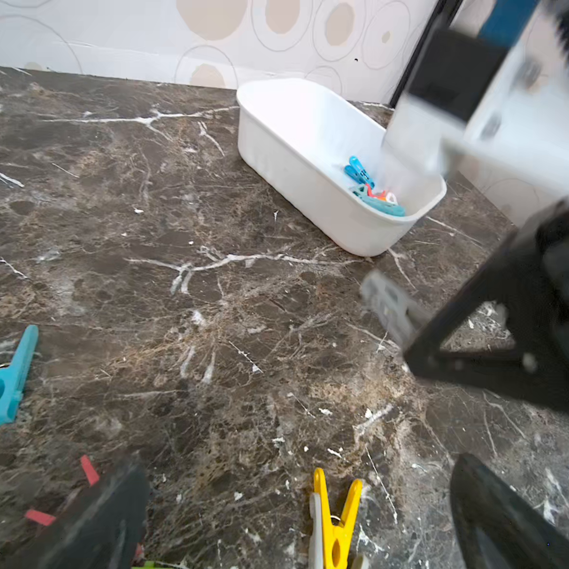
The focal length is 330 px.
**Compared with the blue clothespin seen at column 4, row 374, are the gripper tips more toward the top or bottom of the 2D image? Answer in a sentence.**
The gripper tips are closer to the bottom edge than the blue clothespin seen at column 4, row 374.

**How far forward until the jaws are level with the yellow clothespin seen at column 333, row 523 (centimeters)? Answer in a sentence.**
Along the tool axis, the yellow clothespin seen at column 333, row 523 sits beyond the tool tip by 5.7 cm.

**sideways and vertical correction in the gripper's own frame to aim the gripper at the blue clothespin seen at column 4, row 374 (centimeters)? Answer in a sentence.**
In the gripper's frame, pointing the fingers straight at the blue clothespin seen at column 4, row 374 calls for a shift of 16.6 cm left and 3.6 cm down.

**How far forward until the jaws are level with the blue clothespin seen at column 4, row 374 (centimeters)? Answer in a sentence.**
Along the tool axis, the blue clothespin seen at column 4, row 374 sits beyond the tool tip by 8.2 cm.

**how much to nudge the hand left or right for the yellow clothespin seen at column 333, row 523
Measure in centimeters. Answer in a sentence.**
The TCP must translate sideways to align with the yellow clothespin seen at column 333, row 523, by 2.3 cm right.

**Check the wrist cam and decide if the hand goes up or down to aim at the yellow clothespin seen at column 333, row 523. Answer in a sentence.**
As shown by the wrist cam, the gripper reaches the yellow clothespin seen at column 333, row 523 in aim by moving down.

